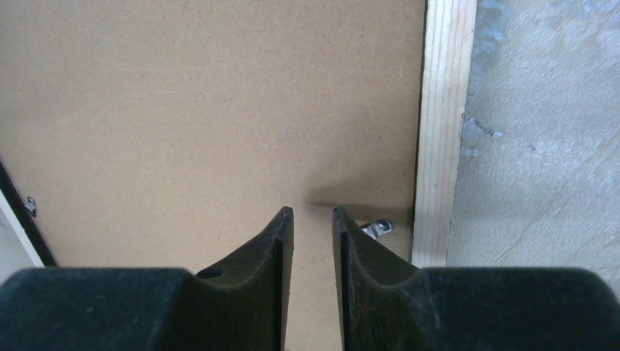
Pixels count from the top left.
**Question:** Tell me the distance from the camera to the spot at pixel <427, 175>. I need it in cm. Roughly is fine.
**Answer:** 13 centimeters

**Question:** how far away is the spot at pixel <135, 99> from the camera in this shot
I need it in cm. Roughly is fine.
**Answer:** 17 centimeters

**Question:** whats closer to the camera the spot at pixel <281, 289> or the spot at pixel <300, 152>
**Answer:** The spot at pixel <281, 289>

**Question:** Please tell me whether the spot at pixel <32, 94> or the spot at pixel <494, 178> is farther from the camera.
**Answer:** The spot at pixel <32, 94>

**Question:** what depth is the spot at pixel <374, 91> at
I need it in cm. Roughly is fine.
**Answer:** 13 centimeters

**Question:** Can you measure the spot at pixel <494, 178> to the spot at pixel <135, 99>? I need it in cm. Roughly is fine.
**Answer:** 18 centimeters

